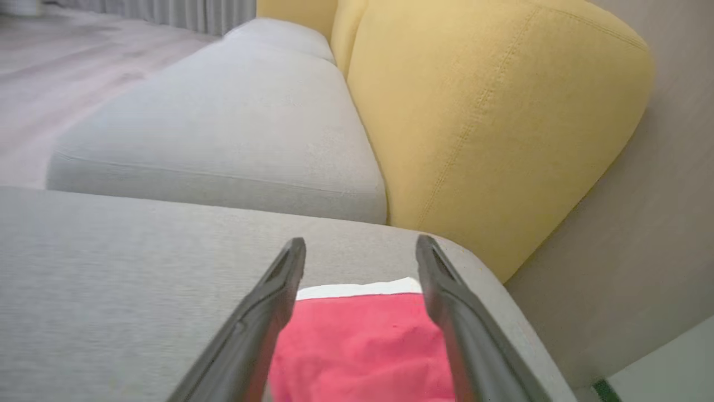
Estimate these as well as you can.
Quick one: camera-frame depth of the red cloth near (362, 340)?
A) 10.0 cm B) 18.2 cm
B) 18.2 cm
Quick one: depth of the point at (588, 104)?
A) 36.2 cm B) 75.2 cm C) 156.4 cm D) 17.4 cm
A) 36.2 cm
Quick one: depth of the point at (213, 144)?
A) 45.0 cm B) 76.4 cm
A) 45.0 cm
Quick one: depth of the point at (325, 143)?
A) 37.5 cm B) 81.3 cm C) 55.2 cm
C) 55.2 cm
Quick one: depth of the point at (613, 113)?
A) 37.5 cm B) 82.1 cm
A) 37.5 cm
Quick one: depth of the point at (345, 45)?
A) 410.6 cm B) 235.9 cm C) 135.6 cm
C) 135.6 cm
